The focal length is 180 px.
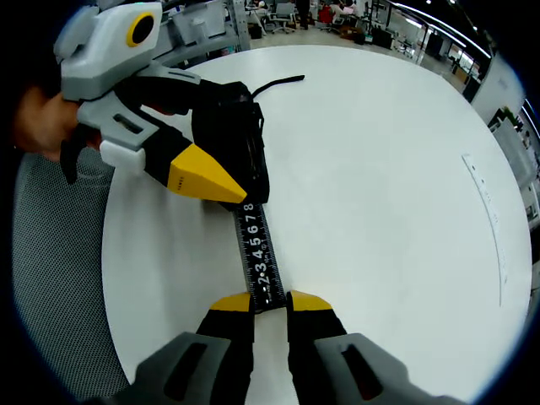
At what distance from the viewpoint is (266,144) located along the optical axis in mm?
181

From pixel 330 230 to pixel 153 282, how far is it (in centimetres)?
16.9

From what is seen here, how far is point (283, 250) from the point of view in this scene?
0.139 metres

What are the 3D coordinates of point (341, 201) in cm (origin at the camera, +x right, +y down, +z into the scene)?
(6.1, -0.7, 15.1)

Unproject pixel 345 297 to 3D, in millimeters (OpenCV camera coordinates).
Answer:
(57, 70, 120)

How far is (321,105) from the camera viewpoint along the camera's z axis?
20.5cm

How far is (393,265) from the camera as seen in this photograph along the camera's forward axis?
0.410 feet

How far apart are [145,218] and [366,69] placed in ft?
1.596

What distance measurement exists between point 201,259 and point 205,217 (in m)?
0.038

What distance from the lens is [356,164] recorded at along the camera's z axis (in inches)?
6.50

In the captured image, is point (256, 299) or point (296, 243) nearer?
point (256, 299)

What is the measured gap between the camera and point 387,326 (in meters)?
0.104

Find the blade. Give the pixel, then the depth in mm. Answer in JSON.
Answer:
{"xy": [256, 250], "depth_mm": 121}

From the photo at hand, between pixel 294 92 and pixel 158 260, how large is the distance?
0.274 metres

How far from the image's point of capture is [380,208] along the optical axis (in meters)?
0.146

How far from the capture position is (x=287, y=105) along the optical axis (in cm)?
20.7

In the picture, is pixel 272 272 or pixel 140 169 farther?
pixel 140 169
